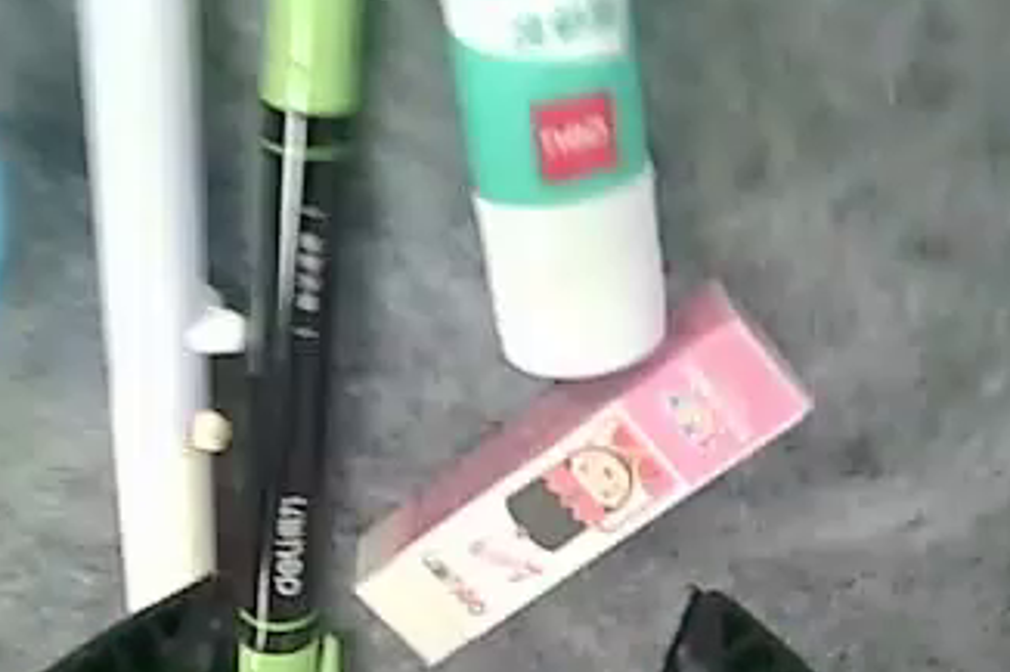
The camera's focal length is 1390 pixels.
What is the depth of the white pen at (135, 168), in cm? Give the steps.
Physical size ≈ 1.3 cm
Opposite edges: (90, 172), (205, 162)
Size in pixels = sqrt((205 - 90)^2 + (172 - 162)^2) = 115 px
Depth = focal length * physical size / size in pixels = 1390 * 1.3 / 115 = 15.7 cm
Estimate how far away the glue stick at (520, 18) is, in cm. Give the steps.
Physical size ≈ 1.9 cm
Opposite edges: (446, 26), (631, 8)
Size in pixels = sqrt((631 - 446)^2 + (26 - 8)^2) = 186 px
Depth = focal length * physical size / size in pixels = 1390 * 1.9 / 186 = 14.2 cm
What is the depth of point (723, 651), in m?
0.12
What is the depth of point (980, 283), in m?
0.17
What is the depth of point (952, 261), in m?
0.17
